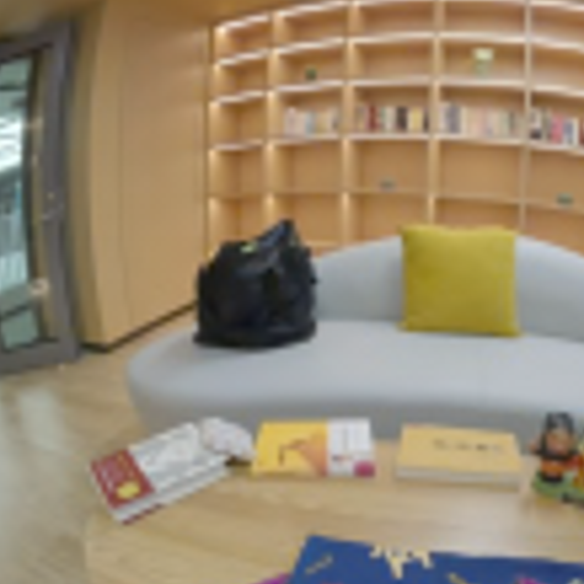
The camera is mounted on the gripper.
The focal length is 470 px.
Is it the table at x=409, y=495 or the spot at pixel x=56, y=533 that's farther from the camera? The spot at pixel x=56, y=533
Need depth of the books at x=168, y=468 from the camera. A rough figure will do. 69 cm
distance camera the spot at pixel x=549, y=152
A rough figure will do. 254 cm
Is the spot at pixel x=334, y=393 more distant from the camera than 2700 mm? Nope
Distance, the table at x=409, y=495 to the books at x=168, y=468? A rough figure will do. 38 cm
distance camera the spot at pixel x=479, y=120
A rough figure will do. 267 cm
